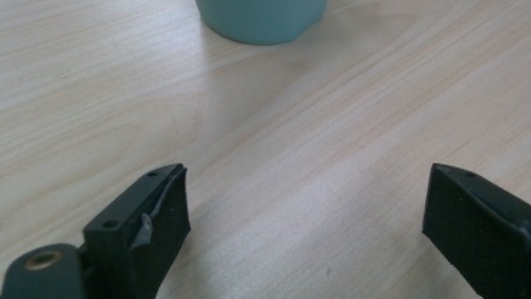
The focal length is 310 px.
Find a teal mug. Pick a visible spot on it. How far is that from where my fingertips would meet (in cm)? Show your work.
Where the fingertips would meet: at (301, 180), depth ≈ 11.4 cm
Teal mug: at (258, 16), depth ≈ 14.7 cm
Forward = object depth − fingertip depth = 14.7 − 11.4 = 3.3 cm
Right of the fingertips ≈ -1.8 cm
Down from the fingertips ≈ -7.6 cm
Distance = √(forward² + right² + down²) = √(3.3² + (-1.8)² + (-7.6)²) = 8.5 cm
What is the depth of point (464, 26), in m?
0.180
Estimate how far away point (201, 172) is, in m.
0.124
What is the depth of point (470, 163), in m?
0.131
